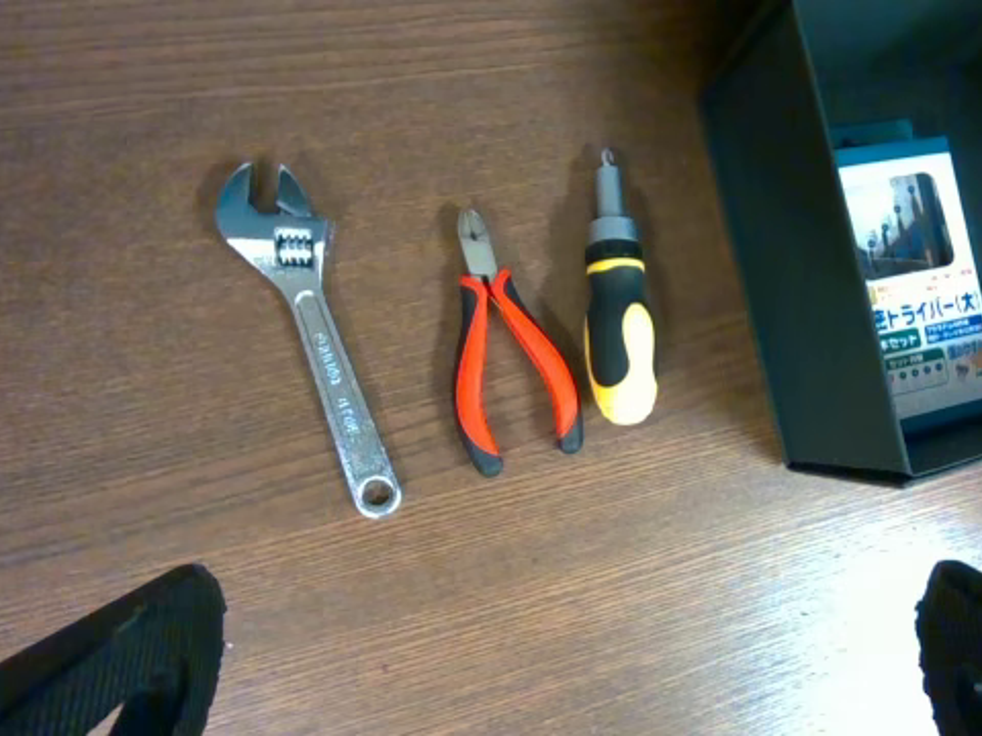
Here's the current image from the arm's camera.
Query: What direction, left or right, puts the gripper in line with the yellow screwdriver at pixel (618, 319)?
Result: right
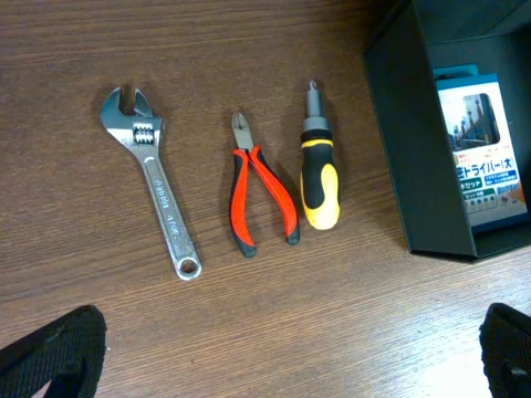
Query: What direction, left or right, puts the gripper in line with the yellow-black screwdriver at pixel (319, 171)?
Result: right
